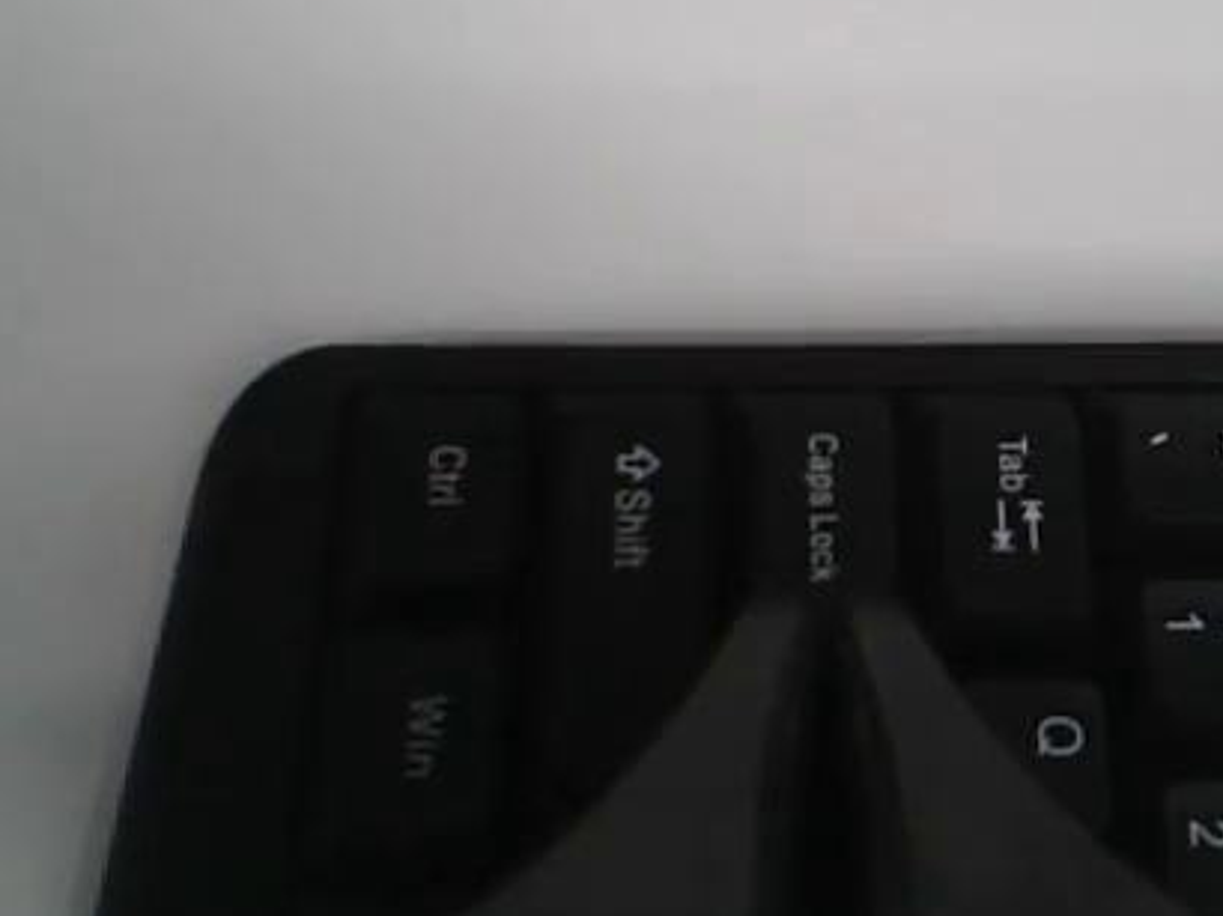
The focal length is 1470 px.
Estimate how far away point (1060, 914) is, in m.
0.07
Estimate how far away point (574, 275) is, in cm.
17.4
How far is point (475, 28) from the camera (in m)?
0.18
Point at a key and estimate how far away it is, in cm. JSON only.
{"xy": [821, 475], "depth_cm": 14.6}
